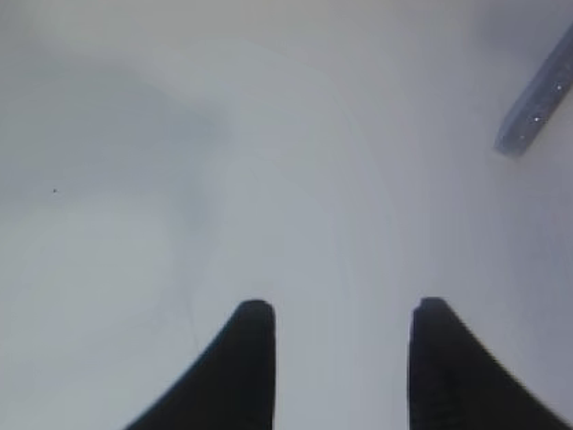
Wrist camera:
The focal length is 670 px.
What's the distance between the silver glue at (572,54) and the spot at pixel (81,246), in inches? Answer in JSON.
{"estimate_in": 10.7}
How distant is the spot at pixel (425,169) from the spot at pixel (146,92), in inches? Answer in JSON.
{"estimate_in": 5.9}
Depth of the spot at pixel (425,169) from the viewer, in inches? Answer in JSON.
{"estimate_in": 13.8}
